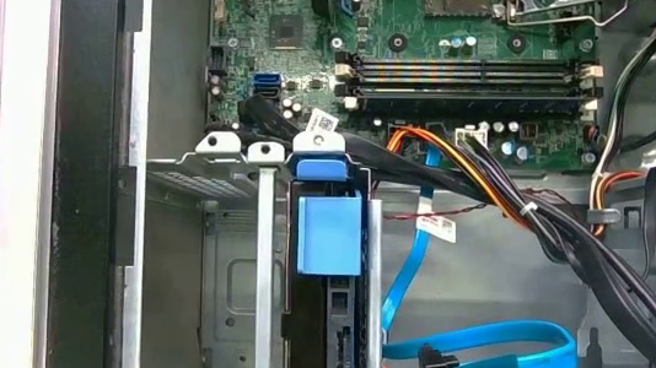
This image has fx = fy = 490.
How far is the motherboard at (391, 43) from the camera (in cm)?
30.8
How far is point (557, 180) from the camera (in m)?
0.309
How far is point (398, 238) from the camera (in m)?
0.317
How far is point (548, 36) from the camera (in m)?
0.305
